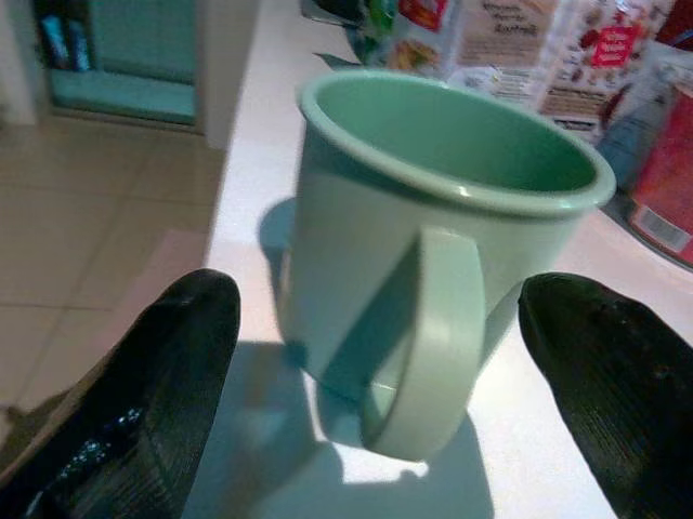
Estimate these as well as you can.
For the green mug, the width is 6.5 centimeters.
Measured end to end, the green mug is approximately 10.6 centimeters.
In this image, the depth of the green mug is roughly 8.5 centimeters.
